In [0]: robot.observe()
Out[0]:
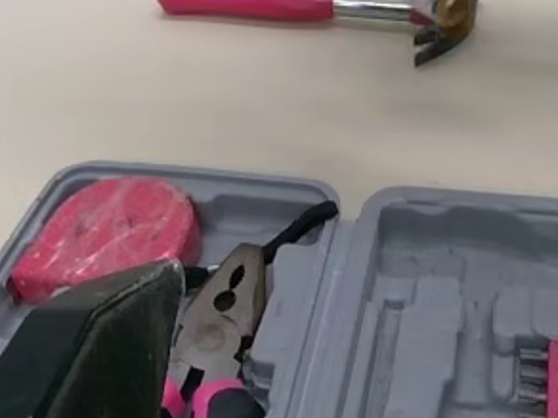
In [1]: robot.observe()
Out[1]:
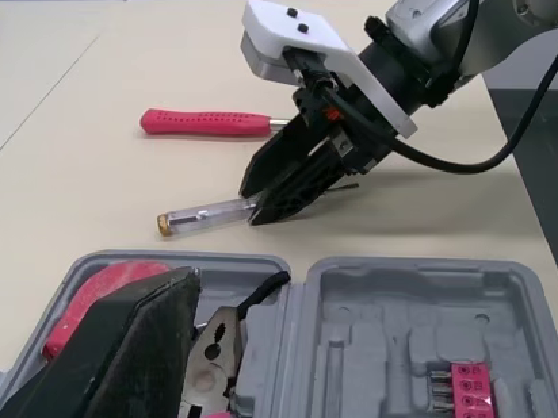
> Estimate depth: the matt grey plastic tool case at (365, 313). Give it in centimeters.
27 cm
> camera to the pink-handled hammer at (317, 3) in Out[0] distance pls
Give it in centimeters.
41 cm
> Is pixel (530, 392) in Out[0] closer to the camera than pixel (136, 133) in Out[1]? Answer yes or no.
Yes
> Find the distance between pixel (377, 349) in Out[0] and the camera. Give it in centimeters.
24 cm
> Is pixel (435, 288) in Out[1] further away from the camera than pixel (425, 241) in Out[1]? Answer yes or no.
No
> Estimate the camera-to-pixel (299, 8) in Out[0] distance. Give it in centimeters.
41 cm
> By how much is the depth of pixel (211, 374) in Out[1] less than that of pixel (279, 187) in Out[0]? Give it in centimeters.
6 cm
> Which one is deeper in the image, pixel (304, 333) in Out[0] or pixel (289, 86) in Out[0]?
Pixel (289, 86) in Out[0]
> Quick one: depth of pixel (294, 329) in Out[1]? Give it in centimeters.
25 cm
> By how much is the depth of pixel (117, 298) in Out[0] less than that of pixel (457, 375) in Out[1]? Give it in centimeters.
14 cm
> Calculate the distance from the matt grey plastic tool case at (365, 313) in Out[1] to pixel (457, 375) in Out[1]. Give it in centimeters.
6 cm
